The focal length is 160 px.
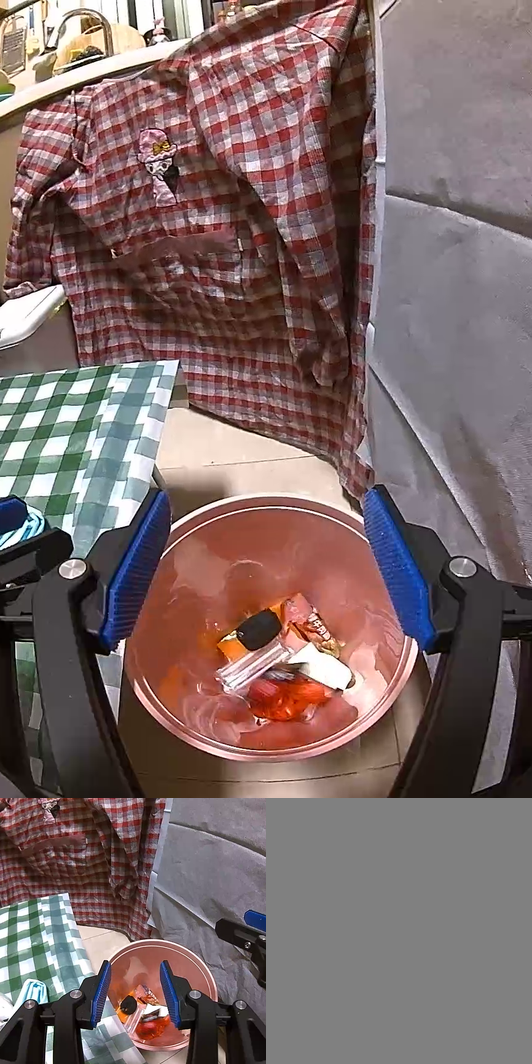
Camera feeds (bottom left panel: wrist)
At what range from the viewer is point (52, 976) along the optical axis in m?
0.238

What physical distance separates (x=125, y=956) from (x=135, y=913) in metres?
0.285

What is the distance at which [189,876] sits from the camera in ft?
1.106

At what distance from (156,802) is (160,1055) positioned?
0.774 meters

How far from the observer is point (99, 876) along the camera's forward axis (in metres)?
0.592

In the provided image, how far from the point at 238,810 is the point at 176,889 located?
249 mm

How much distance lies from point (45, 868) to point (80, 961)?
20.05 inches

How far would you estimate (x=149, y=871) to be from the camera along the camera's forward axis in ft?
1.519

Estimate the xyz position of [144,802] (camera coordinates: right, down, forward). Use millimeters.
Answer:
(27, -335, 311)

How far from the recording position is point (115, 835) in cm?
40.1

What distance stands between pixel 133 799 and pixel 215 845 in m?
0.248

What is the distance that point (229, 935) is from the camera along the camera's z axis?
114 millimetres

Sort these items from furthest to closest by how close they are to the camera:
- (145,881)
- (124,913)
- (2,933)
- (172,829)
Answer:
(124,913) > (145,881) > (172,829) > (2,933)

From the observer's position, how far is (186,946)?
40.6 cm

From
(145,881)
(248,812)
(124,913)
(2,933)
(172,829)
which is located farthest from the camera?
(124,913)

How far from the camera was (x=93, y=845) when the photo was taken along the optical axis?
0.476 m

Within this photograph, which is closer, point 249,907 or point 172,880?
point 249,907

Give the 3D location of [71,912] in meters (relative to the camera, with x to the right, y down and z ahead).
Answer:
(-0.152, -0.044, 0.368)

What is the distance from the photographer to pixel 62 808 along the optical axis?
0.384 metres

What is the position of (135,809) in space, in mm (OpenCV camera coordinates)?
(5, -316, 322)

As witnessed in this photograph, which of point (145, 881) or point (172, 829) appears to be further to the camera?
point (145, 881)

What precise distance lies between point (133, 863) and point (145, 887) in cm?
9.6

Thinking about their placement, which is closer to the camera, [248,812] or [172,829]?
[248,812]
